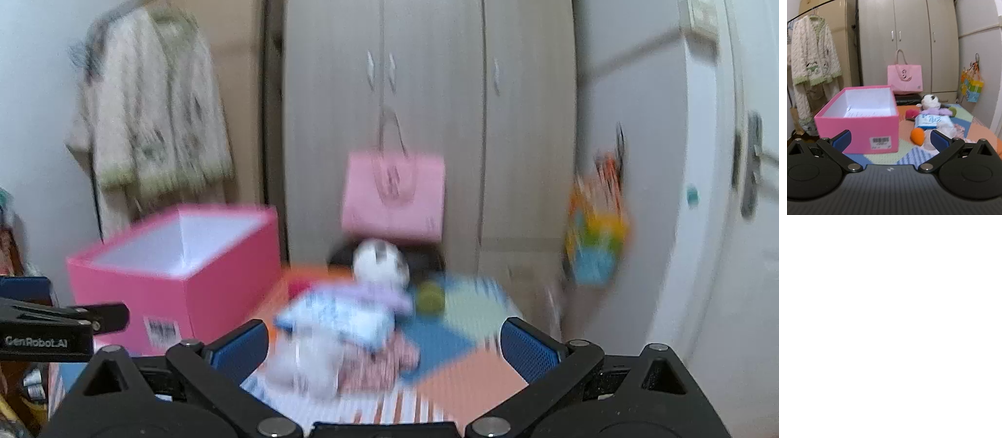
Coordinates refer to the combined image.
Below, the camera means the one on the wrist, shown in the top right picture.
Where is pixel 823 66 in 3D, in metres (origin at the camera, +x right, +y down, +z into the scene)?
(-0.646, -0.372, 0.946)

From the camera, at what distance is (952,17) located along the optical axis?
3.195 ft

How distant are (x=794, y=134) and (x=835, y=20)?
1.489m

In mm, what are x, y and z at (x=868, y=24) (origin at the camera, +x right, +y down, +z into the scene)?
(-248, -801, 973)

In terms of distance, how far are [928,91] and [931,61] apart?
32.4 centimetres

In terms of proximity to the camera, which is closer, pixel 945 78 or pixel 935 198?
pixel 935 198

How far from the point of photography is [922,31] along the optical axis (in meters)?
1.040

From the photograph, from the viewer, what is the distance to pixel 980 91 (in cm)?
85.3

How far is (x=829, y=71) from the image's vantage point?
3.438 ft

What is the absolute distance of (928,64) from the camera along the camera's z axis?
3.859 ft

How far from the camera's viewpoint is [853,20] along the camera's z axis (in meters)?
1.168

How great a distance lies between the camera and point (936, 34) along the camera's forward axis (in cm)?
105.5

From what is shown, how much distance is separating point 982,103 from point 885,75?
0.953 meters

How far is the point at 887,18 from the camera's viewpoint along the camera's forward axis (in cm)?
96.7

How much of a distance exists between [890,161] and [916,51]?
1.102 metres

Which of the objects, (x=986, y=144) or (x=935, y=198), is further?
(x=986, y=144)

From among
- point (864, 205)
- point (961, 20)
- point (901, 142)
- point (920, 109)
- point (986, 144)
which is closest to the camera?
point (864, 205)

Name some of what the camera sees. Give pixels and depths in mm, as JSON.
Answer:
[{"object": "pink bag", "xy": [904, 78], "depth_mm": 1095}, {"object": "patchwork cover", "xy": [975, 126], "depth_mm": 399}, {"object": "blue-and-white packet", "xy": [929, 121], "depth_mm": 378}, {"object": "wardrobe", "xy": [909, 41], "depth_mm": 1074}, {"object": "white plush toy", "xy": [931, 103], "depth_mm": 496}]
